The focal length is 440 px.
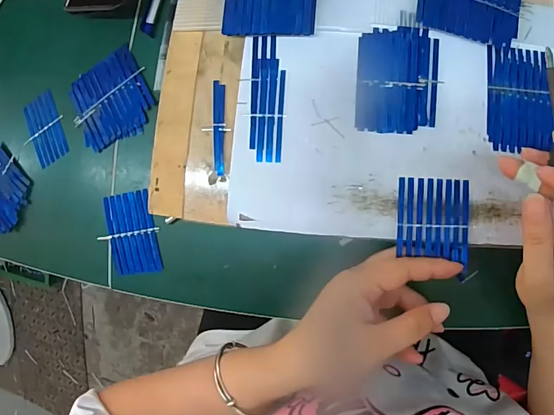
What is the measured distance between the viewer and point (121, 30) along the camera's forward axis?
0.362 m

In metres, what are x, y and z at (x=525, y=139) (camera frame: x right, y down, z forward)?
(0.188, -0.048, 0.288)

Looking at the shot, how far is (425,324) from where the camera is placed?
0.864ft

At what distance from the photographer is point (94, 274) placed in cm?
38.0

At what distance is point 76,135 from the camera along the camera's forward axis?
37.4cm

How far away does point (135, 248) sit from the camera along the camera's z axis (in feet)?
1.216

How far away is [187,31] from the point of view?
0.326 meters

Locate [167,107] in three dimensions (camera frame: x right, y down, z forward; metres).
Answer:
(-0.089, -0.078, 0.334)

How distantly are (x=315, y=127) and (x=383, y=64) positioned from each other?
0.226 ft

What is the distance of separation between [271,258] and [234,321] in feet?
0.566

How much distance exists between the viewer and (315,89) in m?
0.310

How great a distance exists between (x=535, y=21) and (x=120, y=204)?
1.256 ft

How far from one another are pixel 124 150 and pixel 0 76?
0.192 m

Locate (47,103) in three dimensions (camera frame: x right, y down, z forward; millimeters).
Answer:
(-231, -93, 379)

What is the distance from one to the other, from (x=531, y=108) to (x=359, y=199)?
0.500 feet

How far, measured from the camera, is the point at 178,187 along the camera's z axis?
334 mm

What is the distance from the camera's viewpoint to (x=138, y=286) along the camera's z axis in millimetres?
372

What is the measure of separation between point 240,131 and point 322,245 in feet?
0.358
